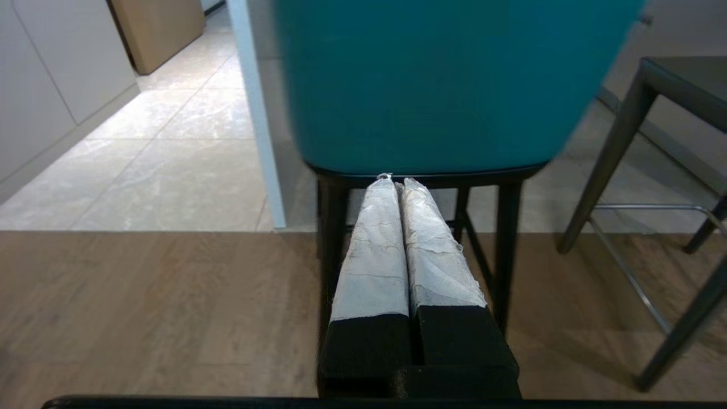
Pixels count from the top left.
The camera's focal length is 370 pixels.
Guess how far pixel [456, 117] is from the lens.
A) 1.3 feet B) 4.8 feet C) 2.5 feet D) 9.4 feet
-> A
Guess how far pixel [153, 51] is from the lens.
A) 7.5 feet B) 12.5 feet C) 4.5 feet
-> A
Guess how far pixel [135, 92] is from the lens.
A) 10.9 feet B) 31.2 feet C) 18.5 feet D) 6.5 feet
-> D
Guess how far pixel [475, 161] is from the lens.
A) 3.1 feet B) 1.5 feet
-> B
